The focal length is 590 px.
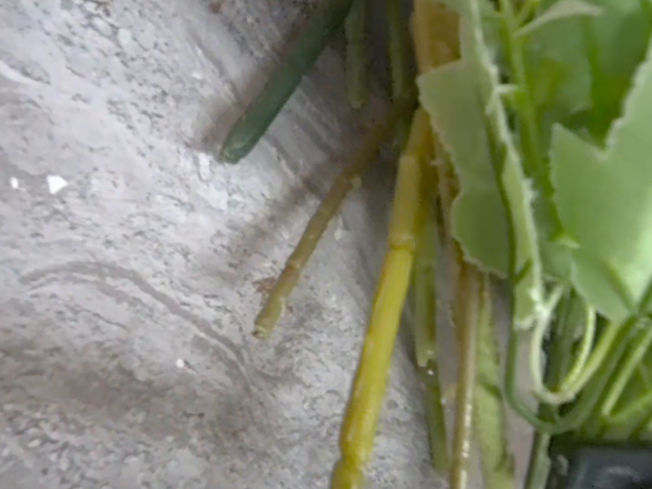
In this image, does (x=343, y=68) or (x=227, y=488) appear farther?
(x=343, y=68)

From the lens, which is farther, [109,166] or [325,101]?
[325,101]

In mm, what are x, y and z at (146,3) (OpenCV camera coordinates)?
(-41, -50, 142)

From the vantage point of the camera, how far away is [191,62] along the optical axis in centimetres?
14.6

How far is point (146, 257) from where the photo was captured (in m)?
0.126

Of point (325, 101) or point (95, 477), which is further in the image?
point (325, 101)

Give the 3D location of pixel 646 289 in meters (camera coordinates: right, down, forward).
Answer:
(0.055, 0.008, 0.104)

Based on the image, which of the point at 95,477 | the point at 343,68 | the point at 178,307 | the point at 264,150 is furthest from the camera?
the point at 343,68

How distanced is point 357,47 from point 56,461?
0.129 metres

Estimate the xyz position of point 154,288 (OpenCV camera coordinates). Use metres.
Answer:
(-0.037, 0.009, 0.125)

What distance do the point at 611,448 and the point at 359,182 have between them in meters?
0.089

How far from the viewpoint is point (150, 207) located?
0.130 m

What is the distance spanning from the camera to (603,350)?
0.383ft

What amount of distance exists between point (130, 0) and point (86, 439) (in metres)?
0.091

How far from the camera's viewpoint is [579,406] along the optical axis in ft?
0.394

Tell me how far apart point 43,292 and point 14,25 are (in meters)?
0.051

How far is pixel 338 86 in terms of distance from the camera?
0.173m

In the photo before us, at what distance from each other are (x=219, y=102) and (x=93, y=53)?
0.098 ft

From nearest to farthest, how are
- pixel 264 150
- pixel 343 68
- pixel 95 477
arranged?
pixel 95 477 < pixel 264 150 < pixel 343 68

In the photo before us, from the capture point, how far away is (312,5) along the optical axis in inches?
6.91

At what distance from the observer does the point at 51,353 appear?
109mm

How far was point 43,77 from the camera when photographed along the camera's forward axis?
12.3 centimetres
